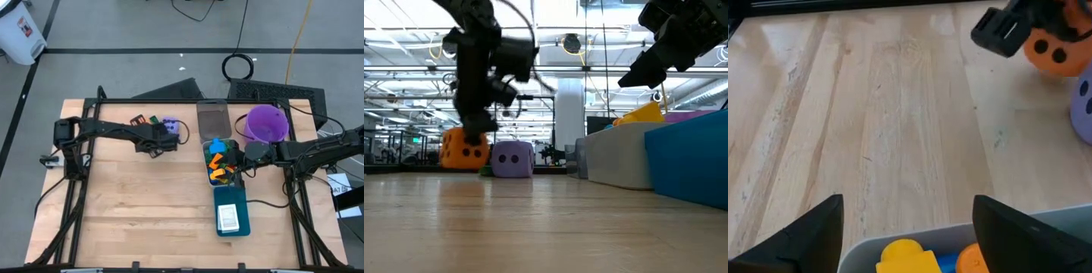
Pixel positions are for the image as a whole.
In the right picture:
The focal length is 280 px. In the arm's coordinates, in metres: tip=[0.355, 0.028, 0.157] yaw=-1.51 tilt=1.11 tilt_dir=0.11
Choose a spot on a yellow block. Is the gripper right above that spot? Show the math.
Yellow block: at (907, 270)
Spot straight below the gripper: (913, 259)
Offset right in the picture ≈ -0.003 m
Offset up in the picture ≈ -0.006 m
Picture right, in the arm's axes = (cos(yaw), sin(yaw)) = (cos(-1.51), sin(-1.51)) = (0.061, -0.998)
Picture up, in the arm's axes = (-sin(yaw), cos(yaw)) = (0.998, 0.061)
Move = offset right × picture right + offset up × picture up = -0.003 × (0.061, -0.998) + (-0.006) × (0.998, 0.061) = (-0.006, 0.003) m
New position = tip + move = (0.355, 0.028) + (-0.006, 0.003) = (0.349, 0.031) m
Distance to move = √((-0.006)² + 0.003²) = 0.007 m
Lined up (within 0.02 m)? 0.007 < 0.02, so yes
